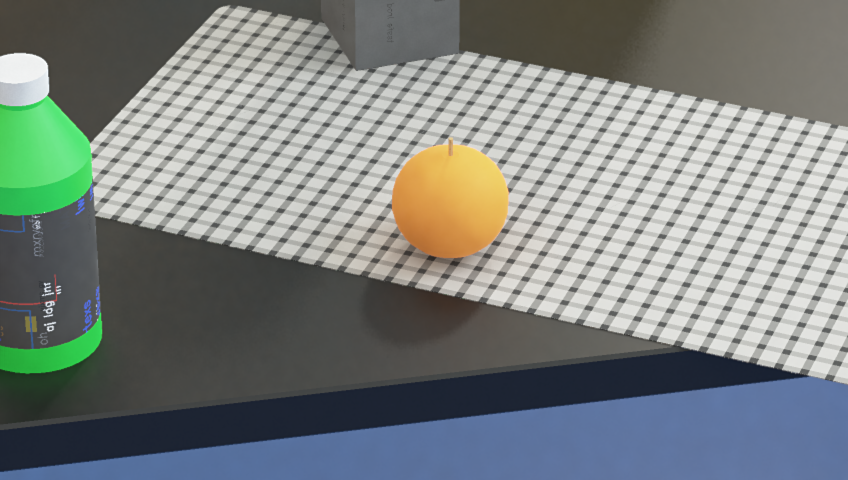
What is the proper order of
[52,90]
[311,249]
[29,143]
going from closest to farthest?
[29,143], [311,249], [52,90]

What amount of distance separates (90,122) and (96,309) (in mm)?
230

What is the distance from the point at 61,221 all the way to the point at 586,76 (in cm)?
41.9

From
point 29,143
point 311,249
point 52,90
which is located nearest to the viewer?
point 29,143

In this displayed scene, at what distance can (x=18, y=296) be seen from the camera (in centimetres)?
168.9

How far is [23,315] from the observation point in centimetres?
169.5

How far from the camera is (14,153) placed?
165.5 cm

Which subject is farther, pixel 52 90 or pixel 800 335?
pixel 52 90

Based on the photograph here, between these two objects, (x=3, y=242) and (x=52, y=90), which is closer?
(x=3, y=242)

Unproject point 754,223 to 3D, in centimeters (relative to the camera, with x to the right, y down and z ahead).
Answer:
(18.2, -0.9, 183.7)

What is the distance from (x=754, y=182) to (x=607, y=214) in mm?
91

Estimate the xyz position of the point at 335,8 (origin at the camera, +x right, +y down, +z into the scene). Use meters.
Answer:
(-0.053, -0.138, 1.996)

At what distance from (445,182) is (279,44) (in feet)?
0.880

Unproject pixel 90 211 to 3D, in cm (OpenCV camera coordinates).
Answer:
(-16.9, -1.4, 169.2)

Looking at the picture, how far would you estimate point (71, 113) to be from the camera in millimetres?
1937

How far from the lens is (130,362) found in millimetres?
1723

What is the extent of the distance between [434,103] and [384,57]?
5.2cm

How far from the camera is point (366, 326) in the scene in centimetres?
175.2

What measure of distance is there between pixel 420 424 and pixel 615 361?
1.092 metres

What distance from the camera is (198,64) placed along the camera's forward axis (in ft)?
6.510

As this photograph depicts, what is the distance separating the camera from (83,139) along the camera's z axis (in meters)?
1.684

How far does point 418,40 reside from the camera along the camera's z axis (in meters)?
1.980
